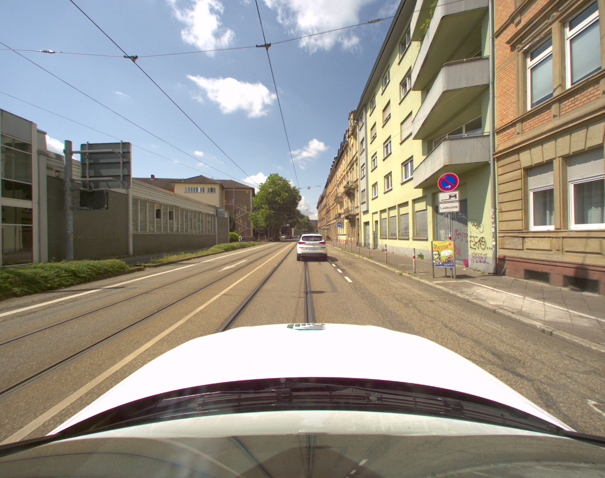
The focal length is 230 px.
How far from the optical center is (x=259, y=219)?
187ft

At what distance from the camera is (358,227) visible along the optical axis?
3006cm

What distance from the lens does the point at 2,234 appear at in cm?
1028

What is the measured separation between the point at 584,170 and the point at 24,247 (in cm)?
2158

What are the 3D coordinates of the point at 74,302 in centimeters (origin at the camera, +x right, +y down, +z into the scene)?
(-549, 150, 568)

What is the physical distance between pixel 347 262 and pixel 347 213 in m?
19.5

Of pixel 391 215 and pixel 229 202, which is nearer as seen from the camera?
pixel 391 215

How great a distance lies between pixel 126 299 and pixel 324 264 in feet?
27.6

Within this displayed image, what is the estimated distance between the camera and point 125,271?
10469 mm

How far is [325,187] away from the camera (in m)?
67.7

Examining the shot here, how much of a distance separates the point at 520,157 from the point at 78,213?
69.1 feet

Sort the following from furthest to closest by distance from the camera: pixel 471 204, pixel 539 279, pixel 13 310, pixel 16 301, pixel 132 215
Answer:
pixel 132 215, pixel 471 204, pixel 539 279, pixel 16 301, pixel 13 310

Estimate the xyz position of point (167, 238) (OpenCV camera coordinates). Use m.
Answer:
(-13.14, -0.03, 22.88)

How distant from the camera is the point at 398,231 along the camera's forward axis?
16.9m

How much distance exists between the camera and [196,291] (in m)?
6.51

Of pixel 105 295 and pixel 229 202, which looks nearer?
pixel 105 295

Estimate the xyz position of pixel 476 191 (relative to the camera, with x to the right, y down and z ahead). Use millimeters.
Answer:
(6754, -1816, 9085)

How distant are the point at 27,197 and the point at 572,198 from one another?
21.4 m

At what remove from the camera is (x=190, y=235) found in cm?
2731

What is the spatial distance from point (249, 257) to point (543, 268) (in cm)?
1470

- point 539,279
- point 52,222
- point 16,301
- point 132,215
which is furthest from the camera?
point 132,215

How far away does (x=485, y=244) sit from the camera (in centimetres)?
872

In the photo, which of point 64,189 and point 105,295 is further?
point 64,189
